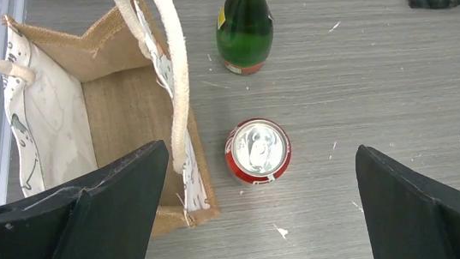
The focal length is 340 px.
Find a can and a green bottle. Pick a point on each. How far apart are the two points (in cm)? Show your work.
Can: pixel (259, 151), depth ≈ 31.5 cm
Green bottle: pixel (245, 21), depth ≈ 33.6 cm
Offset in the image plane ≈ 12.9 cm
Depth offset = 33.6 - 31.5 = 2.1 cm
Total distance = √(offset in the image plane² + depth offset²) = √(12.9² + 2.1²) = 13.1 cm
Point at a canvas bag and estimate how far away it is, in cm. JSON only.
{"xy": [89, 96], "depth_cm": 42.6}
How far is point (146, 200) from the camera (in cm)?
12.5
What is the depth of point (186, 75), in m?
0.209
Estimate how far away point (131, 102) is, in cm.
42.9
